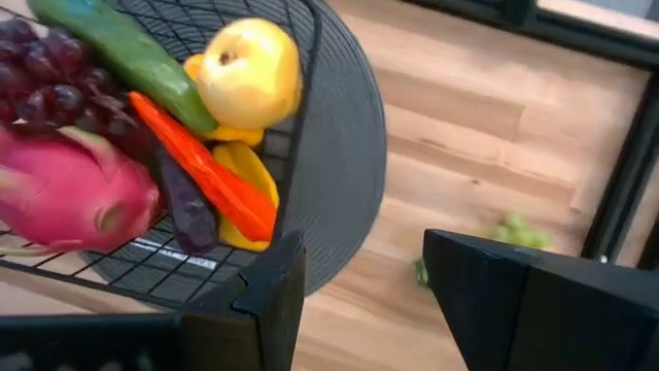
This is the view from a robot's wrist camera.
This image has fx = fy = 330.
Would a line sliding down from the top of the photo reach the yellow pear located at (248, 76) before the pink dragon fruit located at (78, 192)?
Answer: yes
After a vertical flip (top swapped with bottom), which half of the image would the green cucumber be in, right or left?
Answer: left
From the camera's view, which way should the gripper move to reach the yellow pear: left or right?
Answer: left
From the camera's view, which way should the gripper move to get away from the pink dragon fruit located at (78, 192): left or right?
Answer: right
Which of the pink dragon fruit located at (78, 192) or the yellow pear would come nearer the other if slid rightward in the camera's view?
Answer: the pink dragon fruit
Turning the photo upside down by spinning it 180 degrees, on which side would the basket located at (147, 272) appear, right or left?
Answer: right
